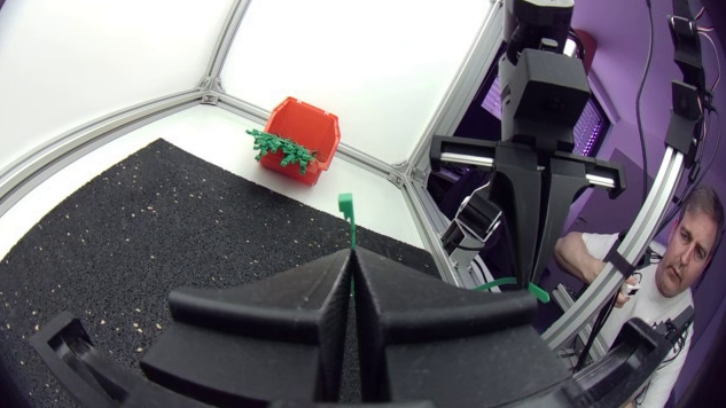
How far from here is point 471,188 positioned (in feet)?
3.390

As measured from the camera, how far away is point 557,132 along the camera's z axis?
0.133 m

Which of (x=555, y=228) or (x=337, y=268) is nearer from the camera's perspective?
(x=337, y=268)

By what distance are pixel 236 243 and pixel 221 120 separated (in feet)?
1.499

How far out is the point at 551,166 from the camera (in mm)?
136

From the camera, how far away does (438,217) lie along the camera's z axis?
2.143ft

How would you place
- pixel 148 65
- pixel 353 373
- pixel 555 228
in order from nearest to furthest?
pixel 555 228
pixel 353 373
pixel 148 65

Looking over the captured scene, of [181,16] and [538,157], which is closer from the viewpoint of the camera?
[538,157]

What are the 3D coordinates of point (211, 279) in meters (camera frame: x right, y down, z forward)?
(-0.158, 0.083, 0.234)

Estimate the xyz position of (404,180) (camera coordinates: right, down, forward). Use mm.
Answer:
(127, -71, 791)

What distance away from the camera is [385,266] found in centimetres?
7.9

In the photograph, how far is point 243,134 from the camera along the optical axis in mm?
596

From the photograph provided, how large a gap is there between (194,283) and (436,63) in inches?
31.59

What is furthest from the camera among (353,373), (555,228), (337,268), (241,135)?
(241,135)

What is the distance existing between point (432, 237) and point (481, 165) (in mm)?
395

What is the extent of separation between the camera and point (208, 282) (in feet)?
0.750

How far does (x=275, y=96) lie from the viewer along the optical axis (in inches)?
27.98

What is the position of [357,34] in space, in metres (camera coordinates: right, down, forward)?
(-0.012, -0.486, 0.636)

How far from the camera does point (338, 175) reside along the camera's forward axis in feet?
2.177

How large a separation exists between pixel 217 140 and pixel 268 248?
0.334 m

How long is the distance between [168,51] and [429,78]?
727 mm

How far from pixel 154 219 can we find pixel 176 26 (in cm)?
45.4

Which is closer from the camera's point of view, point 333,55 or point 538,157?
point 538,157
